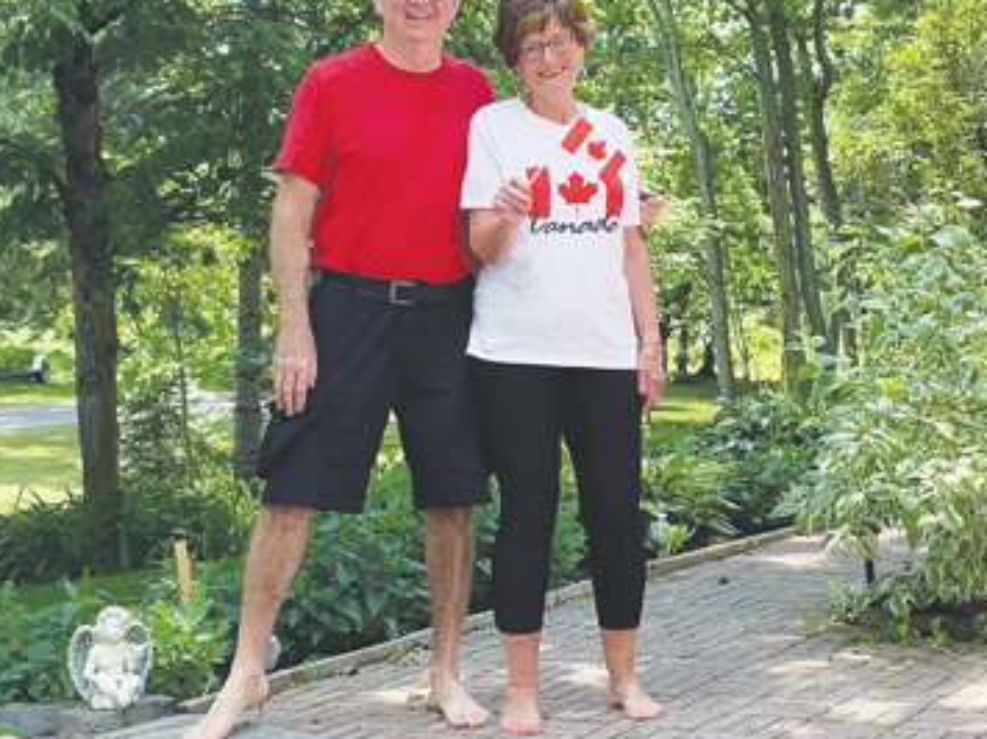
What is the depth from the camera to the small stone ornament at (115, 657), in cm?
397.5
